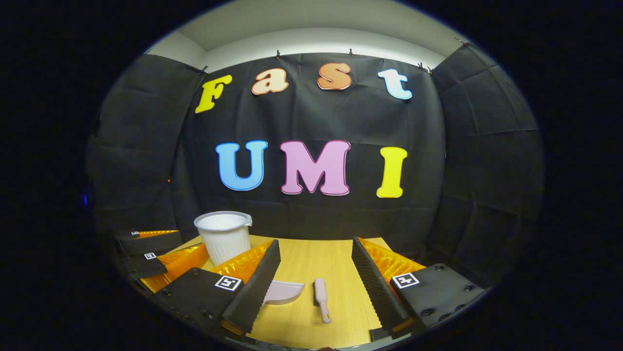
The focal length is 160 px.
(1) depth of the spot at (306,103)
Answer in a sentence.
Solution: That's 53.9 centimetres.
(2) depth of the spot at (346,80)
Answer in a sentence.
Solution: That's 51.9 centimetres.
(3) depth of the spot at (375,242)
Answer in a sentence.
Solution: That's 53.4 centimetres.
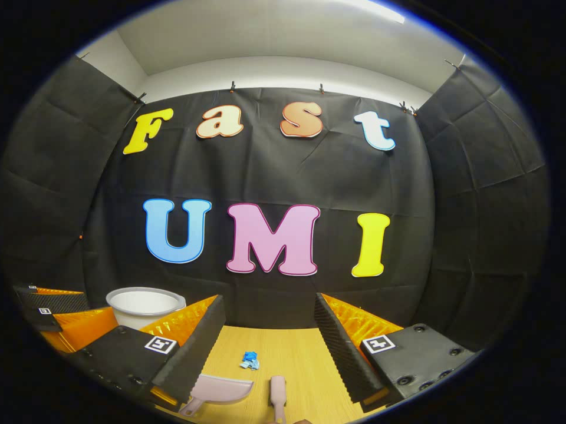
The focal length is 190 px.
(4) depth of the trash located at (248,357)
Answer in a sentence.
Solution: That's 38.4 centimetres.
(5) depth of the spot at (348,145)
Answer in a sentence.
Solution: That's 77.4 centimetres.
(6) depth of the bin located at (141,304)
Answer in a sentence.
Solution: That's 40.2 centimetres.
